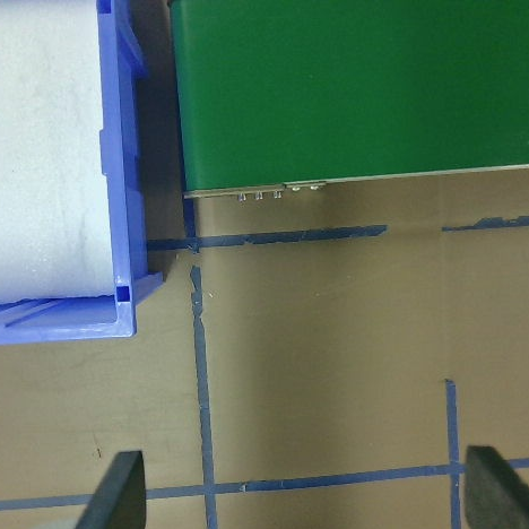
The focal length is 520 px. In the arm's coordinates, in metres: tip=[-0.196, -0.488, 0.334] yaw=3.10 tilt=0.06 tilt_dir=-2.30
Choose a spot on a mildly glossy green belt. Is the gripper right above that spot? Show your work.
Mildly glossy green belt: pixel (315, 90)
Going straight down, the gripper lands at: (259, 312)
Gap right in the picture ≈ 0.045 m
Gap up in the picture ≈ 0.186 m
Picture right, in the arm's axes = (cos(yaw), sin(yaw)) = (cos(3.10), sin(3.10)) = (-0.999, 0.042)
Picture up, in the arm's axes = (-sin(yaw), cos(yaw)) = (-0.042, -0.999)
Move = gap right · picture right + gap up · picture up = 0.045 · (-0.999, 0.042) + 0.186 · (-0.042, -0.999) = (-0.053, -0.184) m
Target = tip + move = (-0.196, -0.488) + (-0.053, -0.184) = (-0.249, -0.672) m
Distance to move = √((-0.053)² + (-0.184)²) = 0.191 m
Lined up (within 0.02 m)? 0.191 ≥ 0.02, so no
